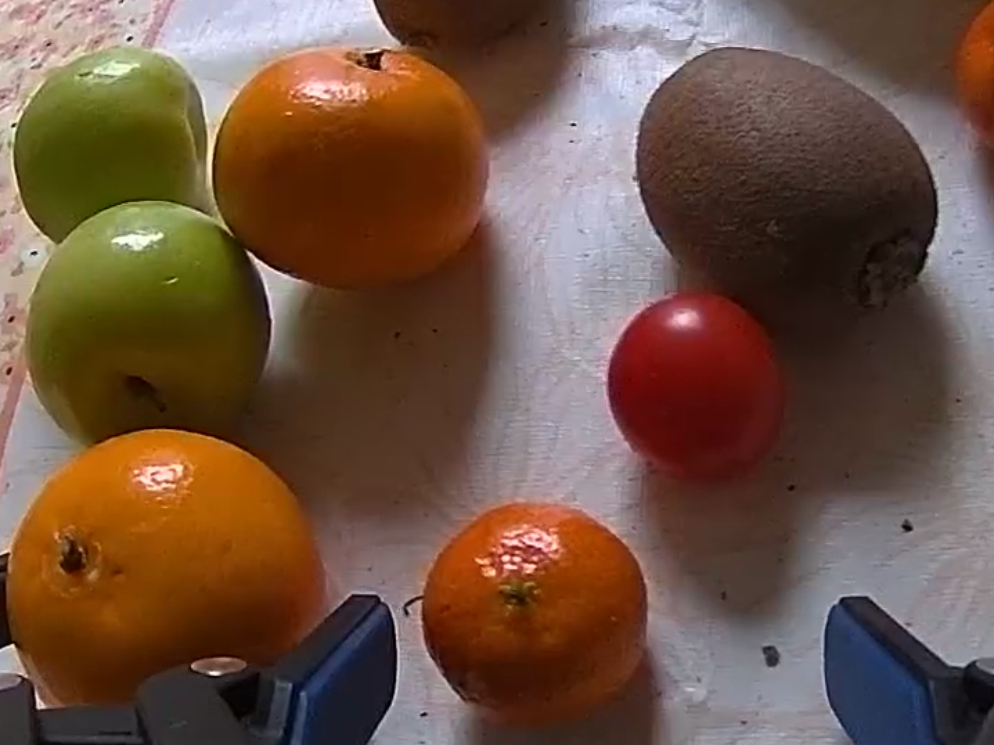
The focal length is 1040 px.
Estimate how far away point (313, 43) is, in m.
0.27
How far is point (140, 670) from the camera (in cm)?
14.9
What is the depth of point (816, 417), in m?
0.19
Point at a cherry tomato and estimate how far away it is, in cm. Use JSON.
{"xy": [698, 392], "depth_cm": 17.0}
